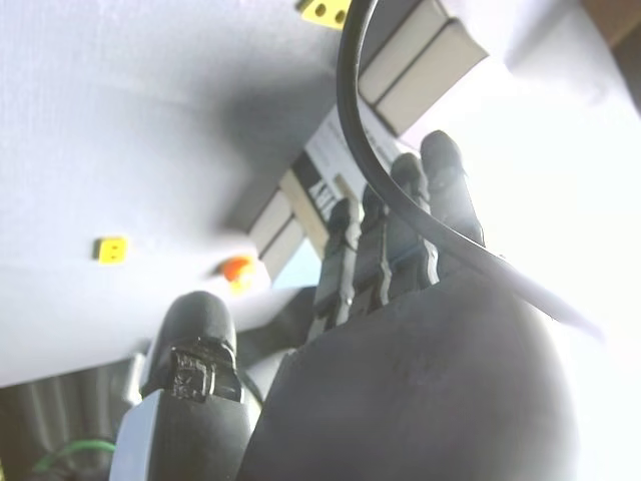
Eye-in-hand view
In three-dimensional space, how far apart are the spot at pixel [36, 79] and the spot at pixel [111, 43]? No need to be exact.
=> Looks like 0.05 m.
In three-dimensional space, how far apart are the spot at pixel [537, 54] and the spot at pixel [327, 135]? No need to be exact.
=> Looks like 0.31 m.
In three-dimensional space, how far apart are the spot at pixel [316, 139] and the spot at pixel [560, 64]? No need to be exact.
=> Looks like 0.32 m.
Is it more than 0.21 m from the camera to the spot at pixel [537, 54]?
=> yes
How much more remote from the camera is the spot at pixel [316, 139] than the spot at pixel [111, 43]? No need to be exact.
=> 0.15 m.
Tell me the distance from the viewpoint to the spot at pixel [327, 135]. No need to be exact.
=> Depth: 0.34 m.
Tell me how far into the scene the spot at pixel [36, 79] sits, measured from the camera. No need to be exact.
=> Its depth is about 0.19 m.
